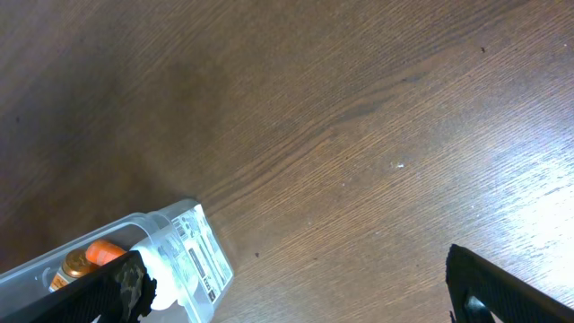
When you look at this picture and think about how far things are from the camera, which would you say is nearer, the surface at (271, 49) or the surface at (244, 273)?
surface at (271, 49)
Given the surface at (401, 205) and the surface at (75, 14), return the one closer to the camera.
surface at (401, 205)
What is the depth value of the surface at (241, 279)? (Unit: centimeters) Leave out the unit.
34.2
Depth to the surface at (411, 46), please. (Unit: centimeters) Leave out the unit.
26.6
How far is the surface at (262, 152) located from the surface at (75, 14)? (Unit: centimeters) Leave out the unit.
27.5
